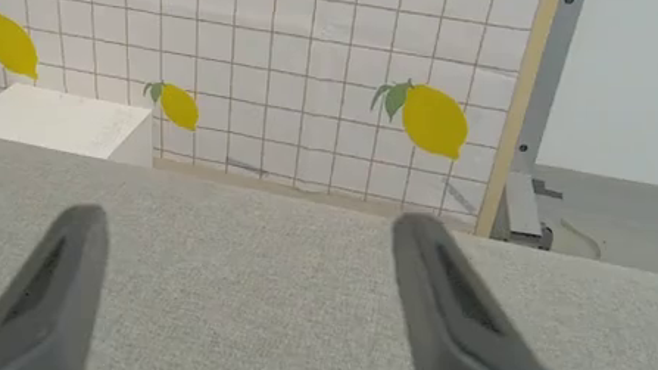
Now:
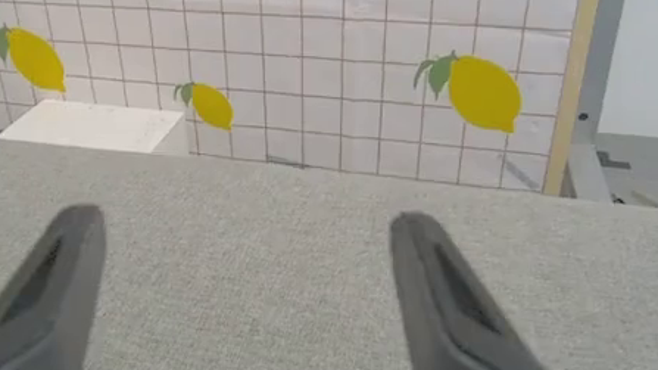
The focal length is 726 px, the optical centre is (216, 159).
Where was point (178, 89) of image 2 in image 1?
[148, 87]
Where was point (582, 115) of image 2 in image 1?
[522, 147]
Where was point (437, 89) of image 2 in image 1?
[392, 112]
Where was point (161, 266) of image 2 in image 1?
[136, 276]
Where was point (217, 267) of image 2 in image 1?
[185, 282]
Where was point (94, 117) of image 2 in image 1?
[64, 106]
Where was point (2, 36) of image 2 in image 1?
out of view
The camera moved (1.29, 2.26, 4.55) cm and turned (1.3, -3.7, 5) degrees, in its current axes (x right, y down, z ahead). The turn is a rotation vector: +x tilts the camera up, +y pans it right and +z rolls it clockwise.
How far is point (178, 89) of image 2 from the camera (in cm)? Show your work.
Match in image 1: (148, 87)
Lens distortion: small
With the camera's turn undone = (148, 87) rotated by (-1.3, 3.7, -5) degrees = (190, 108)
Shift in y = 108 − 89 = 19 px
Pixels from centre = 108 − 159 = -51 px
Depth = (focal length × move down − pixels from centre × move ahead) ÷ shift = (726 × 2.26 − (-51) × 4.55) ÷ 19 = (1640.76 − (-232.05)) ÷ 19 = 1872.81 ÷ 19 = 98.6 cm
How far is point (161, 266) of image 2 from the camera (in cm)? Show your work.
Match in image 1: (136, 276)
Lens distortion: small
With the camera's turn undone = (136, 276) rotated by (-1.3, 3.7, -5) degrees = (194, 297)
Shift in x = 194 − 161 = 33 px
Pixels from centre = 194 − 216 = -22 px
Depth = (focal length × move right − pixels from centre × move ahead) ÷ shift = (726 × 1.29 − (-22) × 4.55) ÷ 33 = (936.54 − (-100.1)) ÷ 33 = 1036.64 ÷ 33 = 31.4 cm
